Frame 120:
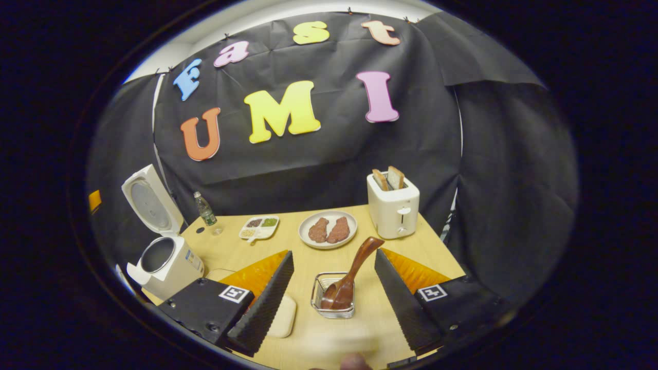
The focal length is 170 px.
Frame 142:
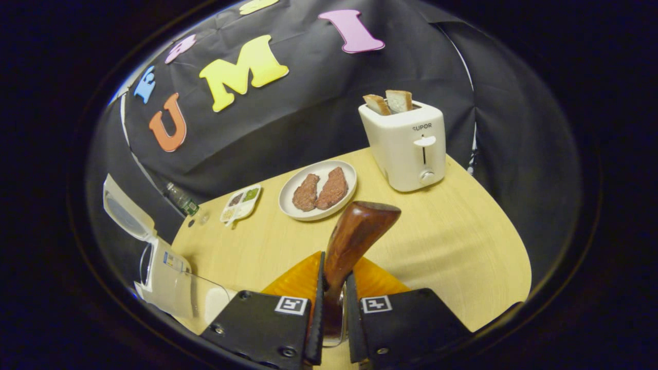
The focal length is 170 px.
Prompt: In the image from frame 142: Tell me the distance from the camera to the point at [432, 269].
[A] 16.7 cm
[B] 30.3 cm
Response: A

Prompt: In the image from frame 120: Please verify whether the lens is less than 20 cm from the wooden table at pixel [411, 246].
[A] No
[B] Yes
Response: A

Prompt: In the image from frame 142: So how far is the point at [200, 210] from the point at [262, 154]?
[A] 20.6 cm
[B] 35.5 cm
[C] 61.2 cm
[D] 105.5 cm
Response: B

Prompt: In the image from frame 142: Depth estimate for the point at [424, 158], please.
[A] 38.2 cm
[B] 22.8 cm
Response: B

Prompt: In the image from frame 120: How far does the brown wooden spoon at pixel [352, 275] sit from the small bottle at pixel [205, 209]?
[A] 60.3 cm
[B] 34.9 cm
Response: A

